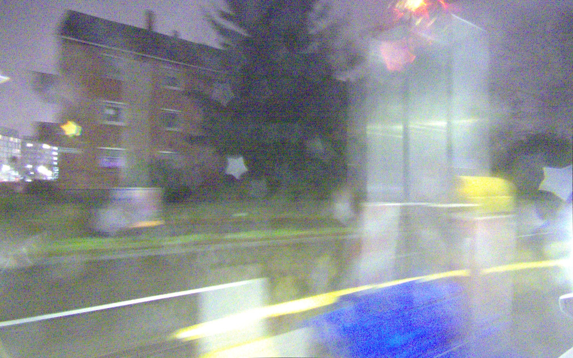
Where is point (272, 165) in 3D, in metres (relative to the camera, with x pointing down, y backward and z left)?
(-0.71, -14.14, 0.79)

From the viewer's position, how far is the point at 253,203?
13422 mm

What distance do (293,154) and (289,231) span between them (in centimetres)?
659

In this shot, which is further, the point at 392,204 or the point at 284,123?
the point at 284,123

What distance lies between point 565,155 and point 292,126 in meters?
30.7

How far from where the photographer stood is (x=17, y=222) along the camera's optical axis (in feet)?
26.7

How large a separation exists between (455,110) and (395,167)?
842 mm

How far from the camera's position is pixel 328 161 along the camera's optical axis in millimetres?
12003

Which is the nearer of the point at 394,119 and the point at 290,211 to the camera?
the point at 394,119

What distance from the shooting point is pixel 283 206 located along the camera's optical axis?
11.9 meters

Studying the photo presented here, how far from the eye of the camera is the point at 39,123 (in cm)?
1740

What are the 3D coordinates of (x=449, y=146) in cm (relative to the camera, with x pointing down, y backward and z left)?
(-30, -265, -145)

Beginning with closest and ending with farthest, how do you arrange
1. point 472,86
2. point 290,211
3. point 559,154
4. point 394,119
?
1. point 472,86
2. point 394,119
3. point 290,211
4. point 559,154

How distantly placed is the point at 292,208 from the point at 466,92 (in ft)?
32.2

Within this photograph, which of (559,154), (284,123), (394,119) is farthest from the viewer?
(559,154)

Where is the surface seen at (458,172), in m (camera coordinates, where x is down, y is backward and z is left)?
(-0.08, -2.67, -1.55)

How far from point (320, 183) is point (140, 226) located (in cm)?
828

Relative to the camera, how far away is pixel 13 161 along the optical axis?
937 inches

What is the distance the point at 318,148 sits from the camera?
15228mm

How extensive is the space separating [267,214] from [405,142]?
8.52 m

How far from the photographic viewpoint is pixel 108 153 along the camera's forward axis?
60.0 ft

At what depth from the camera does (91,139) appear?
58.0ft
